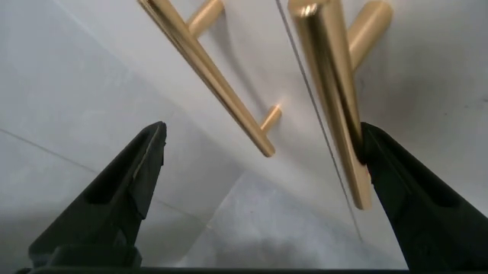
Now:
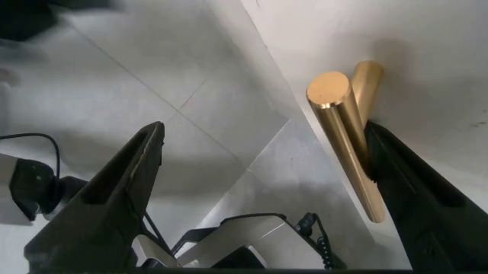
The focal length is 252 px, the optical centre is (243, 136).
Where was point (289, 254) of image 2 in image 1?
out of view
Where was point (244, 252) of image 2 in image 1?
out of view
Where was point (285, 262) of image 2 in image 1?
out of view
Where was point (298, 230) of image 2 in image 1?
out of view
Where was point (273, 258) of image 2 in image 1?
out of view
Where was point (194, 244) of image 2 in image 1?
out of view
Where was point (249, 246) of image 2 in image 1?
out of view
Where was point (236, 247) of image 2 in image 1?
out of view
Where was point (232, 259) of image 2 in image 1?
out of view
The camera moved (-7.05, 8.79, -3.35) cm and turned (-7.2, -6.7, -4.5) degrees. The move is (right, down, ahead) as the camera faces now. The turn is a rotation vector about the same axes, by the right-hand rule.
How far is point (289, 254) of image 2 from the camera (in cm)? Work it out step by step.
Match in image 1: out of view, so can't triangulate
Depth by eye ≈ 75.9 cm
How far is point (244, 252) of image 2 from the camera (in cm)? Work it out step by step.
Match in image 1: out of view, so can't triangulate
Depth by eye ≈ 78.7 cm
